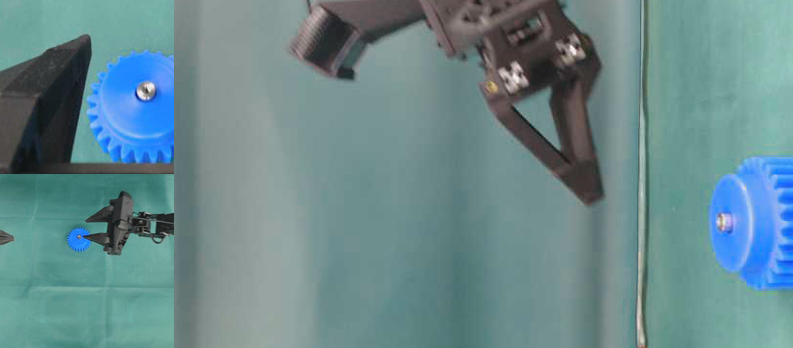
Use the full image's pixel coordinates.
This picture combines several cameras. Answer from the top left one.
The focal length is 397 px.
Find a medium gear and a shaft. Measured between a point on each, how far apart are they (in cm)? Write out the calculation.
Medium gear: pixel (146, 110), depth ≈ 24.6 cm
Shaft: pixel (145, 91), depth ≈ 25.1 cm
Offset across the image ≈ 1.1 cm
Depth offset = 25.1 - 24.6 = 0.5 cm
Total distance = √(offset across the image² + depth offset²) = √(1.1² + 0.5²) = 1.2 cm
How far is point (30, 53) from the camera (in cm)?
32.0
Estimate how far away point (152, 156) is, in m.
0.248
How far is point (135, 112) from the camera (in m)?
0.246
